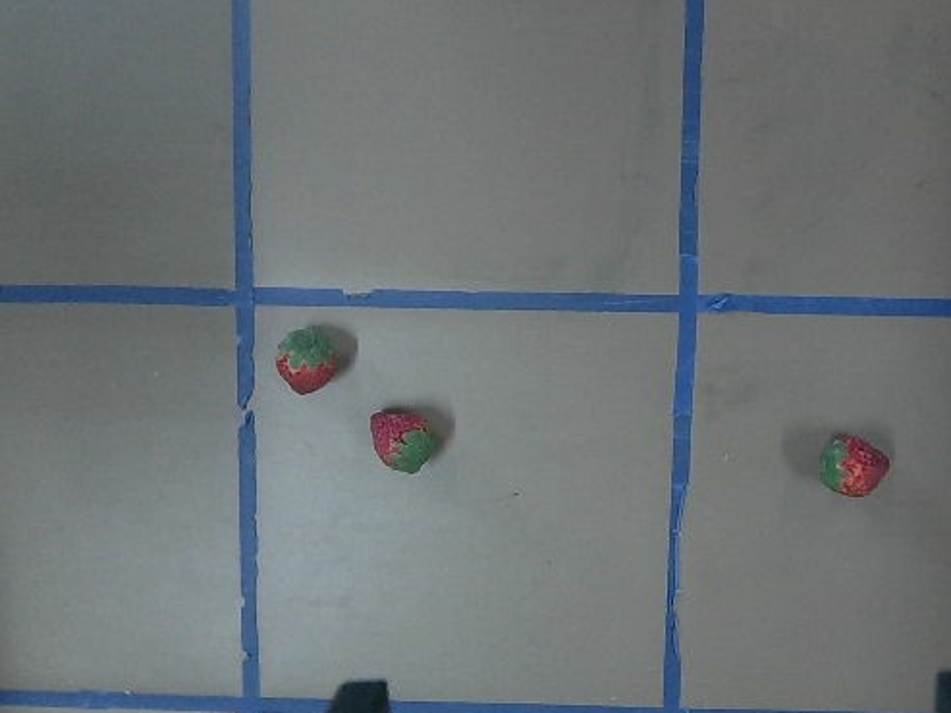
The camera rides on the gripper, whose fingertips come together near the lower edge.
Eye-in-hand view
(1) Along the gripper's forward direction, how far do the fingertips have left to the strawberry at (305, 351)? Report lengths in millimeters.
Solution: 310 mm.
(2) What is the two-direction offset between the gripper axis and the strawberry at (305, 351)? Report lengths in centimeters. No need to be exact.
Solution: Left by 16 cm, then up by 4 cm.
